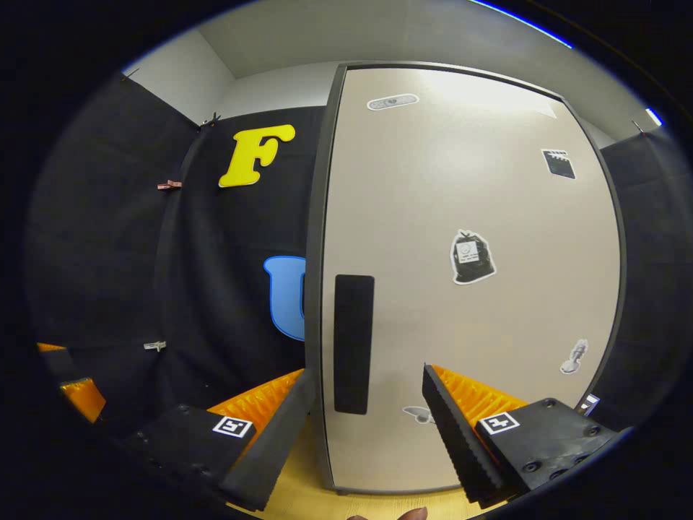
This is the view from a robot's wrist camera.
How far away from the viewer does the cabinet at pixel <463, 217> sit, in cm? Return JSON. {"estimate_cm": 18}
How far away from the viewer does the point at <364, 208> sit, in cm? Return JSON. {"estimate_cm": 20}
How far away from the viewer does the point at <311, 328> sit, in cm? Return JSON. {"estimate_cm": 19}
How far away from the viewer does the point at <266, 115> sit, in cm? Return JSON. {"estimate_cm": 69}
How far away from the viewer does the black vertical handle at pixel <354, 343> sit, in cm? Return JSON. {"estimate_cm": 19}
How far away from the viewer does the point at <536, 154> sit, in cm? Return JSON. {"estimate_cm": 16}
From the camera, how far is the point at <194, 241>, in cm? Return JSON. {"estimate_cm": 67}
